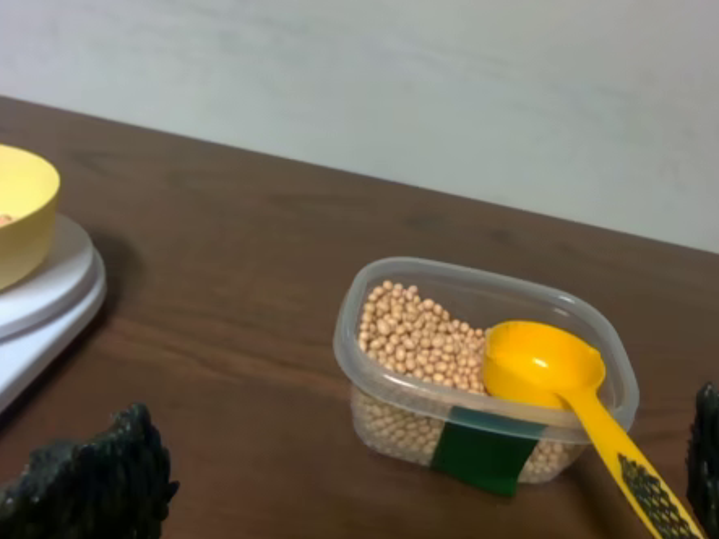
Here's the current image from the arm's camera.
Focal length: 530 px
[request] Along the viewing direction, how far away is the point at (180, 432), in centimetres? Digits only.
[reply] 28.9
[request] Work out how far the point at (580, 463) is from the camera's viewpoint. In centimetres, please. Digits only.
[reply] 30.4
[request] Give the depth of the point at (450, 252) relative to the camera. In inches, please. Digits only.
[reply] 19.6
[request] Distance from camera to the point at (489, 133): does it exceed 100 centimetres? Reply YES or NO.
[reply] NO
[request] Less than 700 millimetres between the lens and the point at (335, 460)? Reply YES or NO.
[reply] YES
